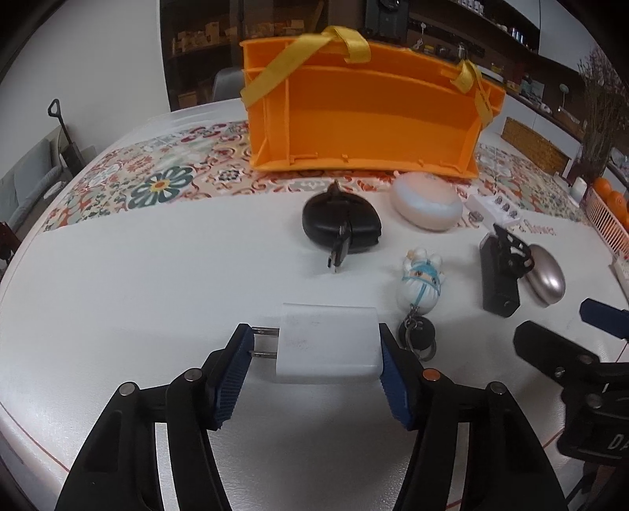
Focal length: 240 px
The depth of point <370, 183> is 24.0cm.
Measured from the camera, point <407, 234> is 19.1cm away.
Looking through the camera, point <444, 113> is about 19.6cm away.
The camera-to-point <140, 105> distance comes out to 104.7cm.
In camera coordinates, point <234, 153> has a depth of 29.0cm.
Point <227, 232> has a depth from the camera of 18.6cm.
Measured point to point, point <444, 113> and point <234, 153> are 26.9cm apart.
